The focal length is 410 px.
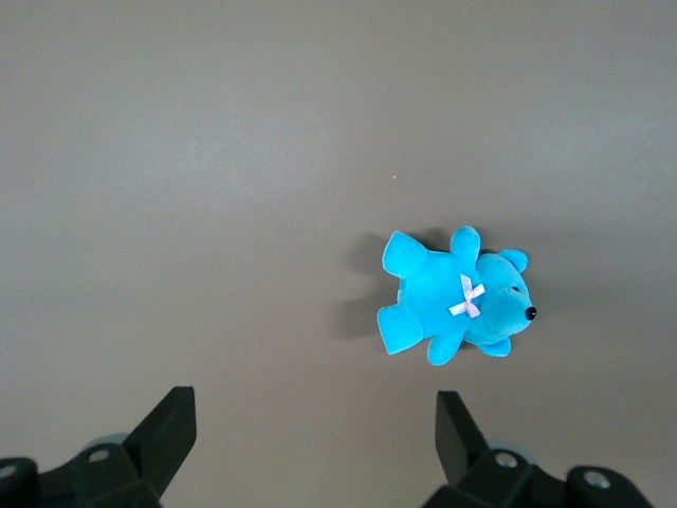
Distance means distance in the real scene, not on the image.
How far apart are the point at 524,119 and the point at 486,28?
117 mm

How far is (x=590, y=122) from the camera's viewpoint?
1.637ft

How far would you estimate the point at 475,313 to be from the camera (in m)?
0.508

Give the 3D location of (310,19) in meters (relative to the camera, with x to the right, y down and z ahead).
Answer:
(-0.038, -0.291, 0.495)

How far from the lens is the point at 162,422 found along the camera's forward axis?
11.9 cm

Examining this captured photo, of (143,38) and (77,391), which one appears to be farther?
(77,391)

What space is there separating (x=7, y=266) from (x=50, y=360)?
145 millimetres

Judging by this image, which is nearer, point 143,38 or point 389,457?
point 143,38

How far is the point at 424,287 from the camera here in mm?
510

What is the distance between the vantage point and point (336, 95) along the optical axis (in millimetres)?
508

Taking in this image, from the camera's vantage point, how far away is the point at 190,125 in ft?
1.717

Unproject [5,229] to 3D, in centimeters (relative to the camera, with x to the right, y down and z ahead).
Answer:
(-43.3, -3.9, 52.6)

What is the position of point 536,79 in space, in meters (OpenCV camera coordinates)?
(0.236, -0.217, 0.494)

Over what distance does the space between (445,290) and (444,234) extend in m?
0.079

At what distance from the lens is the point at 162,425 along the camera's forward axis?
11.8 cm

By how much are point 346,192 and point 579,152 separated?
0.293 metres

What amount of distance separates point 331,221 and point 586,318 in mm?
360

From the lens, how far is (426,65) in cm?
49.7

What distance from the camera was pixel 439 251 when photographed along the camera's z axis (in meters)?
0.537

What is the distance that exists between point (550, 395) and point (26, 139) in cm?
78.0
